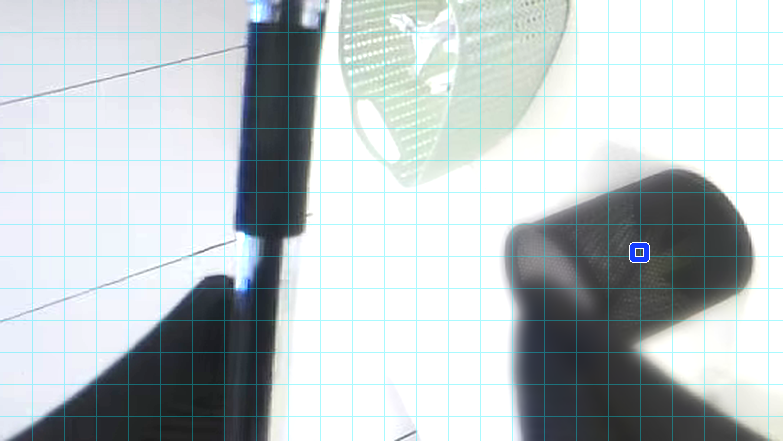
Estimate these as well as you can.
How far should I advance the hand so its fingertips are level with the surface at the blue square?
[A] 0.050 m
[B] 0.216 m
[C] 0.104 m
[B]
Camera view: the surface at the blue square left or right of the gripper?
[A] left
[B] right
[B]
